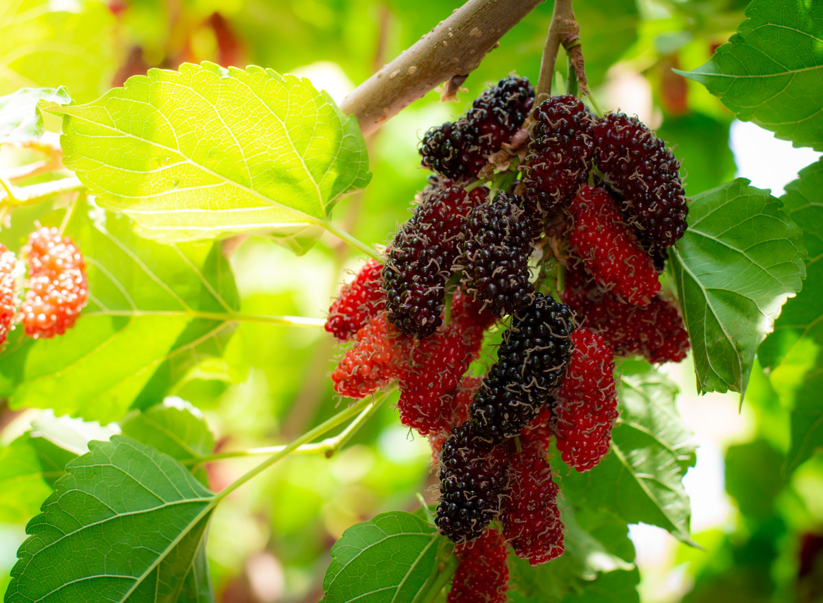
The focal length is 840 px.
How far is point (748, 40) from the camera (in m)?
0.14
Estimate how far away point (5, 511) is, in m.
0.18
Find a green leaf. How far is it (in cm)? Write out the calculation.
Pixel: (215, 154)
Endpoints: (62, 142), (366, 167)
Size in pixels = sqrt((366 - 62)^2 + (167 - 142)^2) = 305 px
Actual size ≈ 5.4 cm
Depth = focal length * actual size / size in pixels = 840 * 5.4 / 305 = 14.9 cm
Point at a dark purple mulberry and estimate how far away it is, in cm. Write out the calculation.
Pixel: (425, 258)
Endpoints: (400, 329), (452, 186)
Size in pixels = sqrt((452 - 400)^2 + (329 - 186)^2) = 152 px
Actual size ≈ 2.5 cm
Depth = focal length * actual size / size in pixels = 840 * 2.5 / 152 = 13.8 cm
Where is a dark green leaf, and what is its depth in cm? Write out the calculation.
Pixel: (734, 278)
Endpoints: (717, 390), (747, 181)
Size in pixels = sqrt((747 - 717)^2 + (390 - 181)^2) = 211 px
Actual size ≈ 3.6 cm
Depth = focal length * actual size / size in pixels = 840 * 3.6 / 211 = 14.3 cm
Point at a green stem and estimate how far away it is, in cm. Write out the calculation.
Pixel: (295, 446)
Endpoints: (214, 499), (369, 399)
Size in pixels = sqrt((369 - 214)^2 + (499 - 399)^2) = 184 px
Actual size ≈ 3.5 cm
Depth = focal length * actual size / size in pixels = 840 * 3.5 / 184 = 16.0 cm
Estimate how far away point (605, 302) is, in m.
0.15
